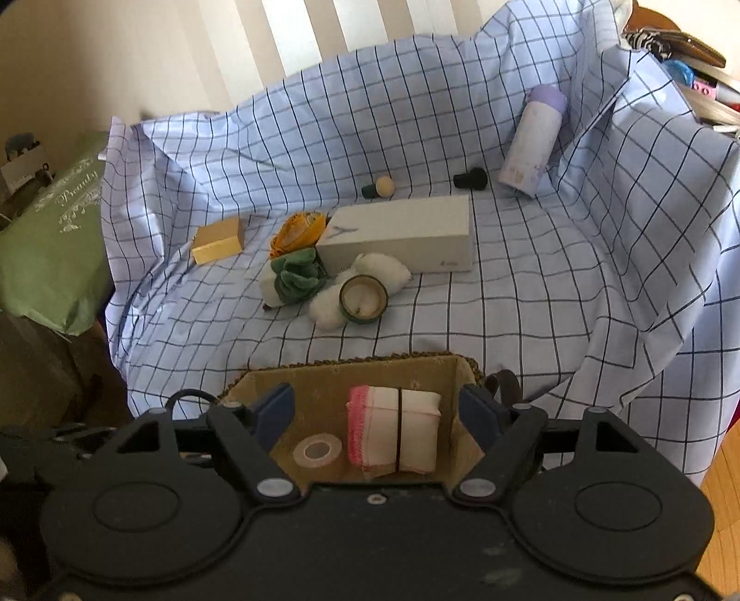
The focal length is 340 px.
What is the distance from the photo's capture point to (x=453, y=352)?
28.7 centimetres

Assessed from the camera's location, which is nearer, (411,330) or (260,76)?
(411,330)

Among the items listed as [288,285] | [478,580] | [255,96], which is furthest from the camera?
[255,96]

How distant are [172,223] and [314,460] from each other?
485 millimetres

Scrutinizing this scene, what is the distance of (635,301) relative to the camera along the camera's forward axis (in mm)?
267

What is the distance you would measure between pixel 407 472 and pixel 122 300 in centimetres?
45.1

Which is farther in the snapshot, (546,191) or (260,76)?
(260,76)

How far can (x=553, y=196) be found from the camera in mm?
438

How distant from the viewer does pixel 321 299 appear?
0.341 metres

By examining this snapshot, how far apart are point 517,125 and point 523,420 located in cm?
52.1

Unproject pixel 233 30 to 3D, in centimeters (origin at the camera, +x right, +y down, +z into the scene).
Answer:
(-27.1, -50.8, 44.9)

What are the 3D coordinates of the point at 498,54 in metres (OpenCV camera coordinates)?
(0.185, -0.386, 0.409)

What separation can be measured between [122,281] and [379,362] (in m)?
0.397

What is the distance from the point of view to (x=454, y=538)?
4.4 cm

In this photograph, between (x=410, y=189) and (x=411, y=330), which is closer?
(x=411, y=330)

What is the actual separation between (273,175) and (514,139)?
0.399m

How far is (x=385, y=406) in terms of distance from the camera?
0.258 meters

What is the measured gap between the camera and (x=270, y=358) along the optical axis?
13.10 inches

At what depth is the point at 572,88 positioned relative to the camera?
370 mm

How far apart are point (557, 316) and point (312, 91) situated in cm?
49.5

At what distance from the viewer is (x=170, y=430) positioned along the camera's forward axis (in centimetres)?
7.0

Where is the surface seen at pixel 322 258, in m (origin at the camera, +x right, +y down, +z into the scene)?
(-0.065, -0.053, 0.396)

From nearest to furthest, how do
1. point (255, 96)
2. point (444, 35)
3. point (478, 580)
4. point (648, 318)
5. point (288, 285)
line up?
point (478, 580)
point (648, 318)
point (288, 285)
point (444, 35)
point (255, 96)
